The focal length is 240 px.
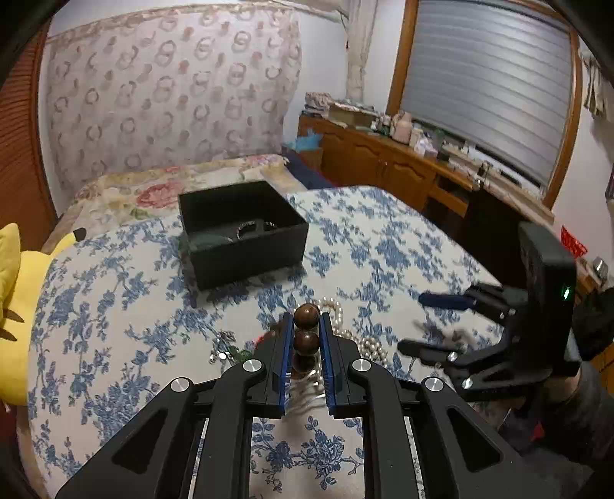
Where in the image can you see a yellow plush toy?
(15, 307)

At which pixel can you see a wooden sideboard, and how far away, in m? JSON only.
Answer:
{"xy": [388, 164], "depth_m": 1.430}

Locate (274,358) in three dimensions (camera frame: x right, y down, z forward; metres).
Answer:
(-0.012, 0.035, 0.080)

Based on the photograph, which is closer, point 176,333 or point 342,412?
point 342,412

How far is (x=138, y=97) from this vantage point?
1160mm

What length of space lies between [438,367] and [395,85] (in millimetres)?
2201

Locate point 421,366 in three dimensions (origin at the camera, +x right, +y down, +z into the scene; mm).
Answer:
(115, 106, 200)

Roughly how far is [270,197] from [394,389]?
0.299m

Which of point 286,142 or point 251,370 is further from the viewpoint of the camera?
point 286,142

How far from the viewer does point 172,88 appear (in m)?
1.285

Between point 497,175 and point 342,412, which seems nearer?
point 342,412

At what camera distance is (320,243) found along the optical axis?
327mm

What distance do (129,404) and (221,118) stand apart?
2.167 metres

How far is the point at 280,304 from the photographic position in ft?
0.784

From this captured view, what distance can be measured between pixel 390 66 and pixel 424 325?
224.5 centimetres

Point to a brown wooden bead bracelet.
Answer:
(306, 329)

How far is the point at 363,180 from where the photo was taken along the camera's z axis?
1642mm

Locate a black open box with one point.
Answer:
[243, 232]

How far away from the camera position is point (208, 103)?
1.547m

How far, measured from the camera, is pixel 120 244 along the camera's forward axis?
0.262 metres

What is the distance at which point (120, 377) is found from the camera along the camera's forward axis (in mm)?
141
